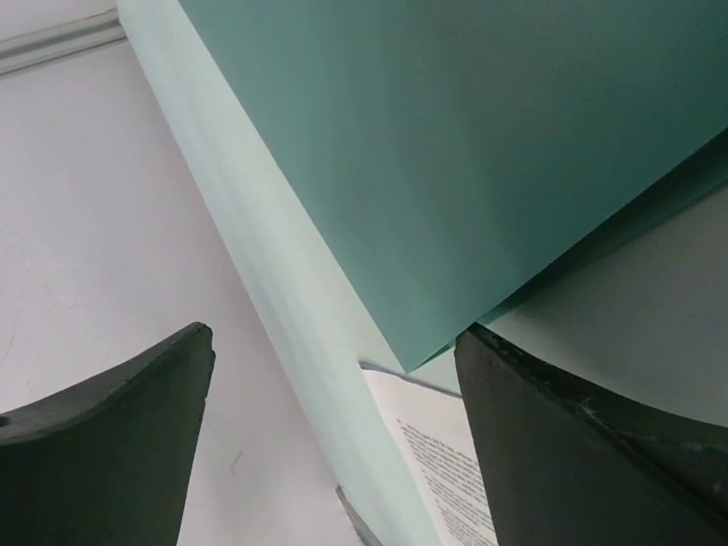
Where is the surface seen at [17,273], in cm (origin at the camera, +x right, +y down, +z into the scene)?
(-43.5, 0.1, 58.3)

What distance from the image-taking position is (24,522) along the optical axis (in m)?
0.059

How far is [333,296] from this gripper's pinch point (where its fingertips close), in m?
0.139

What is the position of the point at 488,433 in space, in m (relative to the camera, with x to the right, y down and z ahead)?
(0.030, 0.039, 0.120)

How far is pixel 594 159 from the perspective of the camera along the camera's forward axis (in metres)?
0.093

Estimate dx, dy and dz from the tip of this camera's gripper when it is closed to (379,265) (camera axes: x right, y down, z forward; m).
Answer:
(0.015, -0.021, 0.043)

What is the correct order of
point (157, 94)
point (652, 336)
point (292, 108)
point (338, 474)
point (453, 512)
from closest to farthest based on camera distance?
1. point (652, 336)
2. point (292, 108)
3. point (453, 512)
4. point (157, 94)
5. point (338, 474)

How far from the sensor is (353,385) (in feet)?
1.137

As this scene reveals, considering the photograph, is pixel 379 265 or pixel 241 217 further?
pixel 241 217

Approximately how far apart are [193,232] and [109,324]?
0.165 m

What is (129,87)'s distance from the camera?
2.070ft

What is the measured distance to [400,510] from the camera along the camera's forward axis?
39.6cm

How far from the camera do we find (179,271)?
2.158 feet

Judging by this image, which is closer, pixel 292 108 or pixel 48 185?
pixel 292 108

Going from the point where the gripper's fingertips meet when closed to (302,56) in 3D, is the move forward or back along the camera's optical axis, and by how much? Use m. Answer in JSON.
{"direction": "forward", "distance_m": 0.028}

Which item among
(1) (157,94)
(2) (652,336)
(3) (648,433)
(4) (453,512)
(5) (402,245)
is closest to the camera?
(3) (648,433)

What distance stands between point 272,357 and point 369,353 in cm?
45.9

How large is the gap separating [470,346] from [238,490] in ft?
2.184

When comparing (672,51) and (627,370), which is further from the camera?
(627,370)

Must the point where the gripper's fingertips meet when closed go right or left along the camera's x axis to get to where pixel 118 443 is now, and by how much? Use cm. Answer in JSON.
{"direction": "left", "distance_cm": 3.3}

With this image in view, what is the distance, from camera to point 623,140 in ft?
0.285

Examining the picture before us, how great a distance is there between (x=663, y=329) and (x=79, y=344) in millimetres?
674

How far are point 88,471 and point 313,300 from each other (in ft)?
0.882

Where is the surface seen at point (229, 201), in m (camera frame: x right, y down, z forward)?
(-0.130, -0.068, 0.463)

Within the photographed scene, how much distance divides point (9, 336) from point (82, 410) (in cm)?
64.3

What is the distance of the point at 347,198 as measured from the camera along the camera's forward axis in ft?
0.624

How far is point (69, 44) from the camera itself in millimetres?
592
